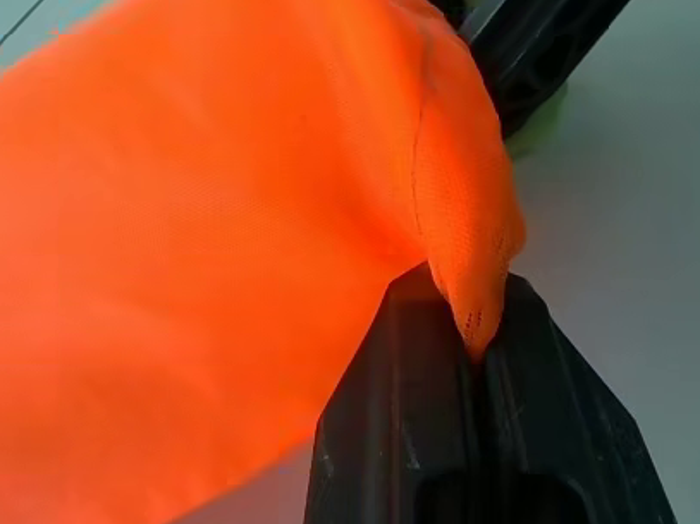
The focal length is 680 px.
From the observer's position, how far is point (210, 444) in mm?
126

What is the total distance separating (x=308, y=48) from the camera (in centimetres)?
11.1

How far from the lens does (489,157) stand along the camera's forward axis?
0.263 feet

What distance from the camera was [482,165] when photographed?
7.8 cm

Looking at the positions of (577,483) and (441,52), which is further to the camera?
(441,52)

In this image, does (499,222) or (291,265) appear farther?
(291,265)

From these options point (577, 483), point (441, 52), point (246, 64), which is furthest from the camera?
point (246, 64)

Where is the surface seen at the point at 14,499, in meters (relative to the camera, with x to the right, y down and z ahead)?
(-0.063, 0.045, 0.131)

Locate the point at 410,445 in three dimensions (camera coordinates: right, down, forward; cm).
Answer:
(0.6, 1.7, 6.3)

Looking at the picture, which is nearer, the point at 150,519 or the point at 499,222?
the point at 499,222

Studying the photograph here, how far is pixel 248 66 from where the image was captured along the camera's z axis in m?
0.119

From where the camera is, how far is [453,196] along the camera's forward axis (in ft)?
0.248

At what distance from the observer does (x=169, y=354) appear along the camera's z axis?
12.2 centimetres

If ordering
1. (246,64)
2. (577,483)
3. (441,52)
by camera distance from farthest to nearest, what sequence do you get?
(246,64) → (441,52) → (577,483)

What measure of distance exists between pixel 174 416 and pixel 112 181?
0.045 m

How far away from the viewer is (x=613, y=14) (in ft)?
0.449

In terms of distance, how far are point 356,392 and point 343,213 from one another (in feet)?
0.142

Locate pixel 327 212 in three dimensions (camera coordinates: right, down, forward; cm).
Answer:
(-0.4, -0.8, 10.9)

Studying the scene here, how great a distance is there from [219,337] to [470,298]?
2.32 inches

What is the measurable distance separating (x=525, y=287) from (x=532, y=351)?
10 millimetres

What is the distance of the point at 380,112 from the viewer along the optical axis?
0.303ft

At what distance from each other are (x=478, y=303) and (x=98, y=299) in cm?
8.0

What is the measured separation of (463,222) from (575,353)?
0.018 meters
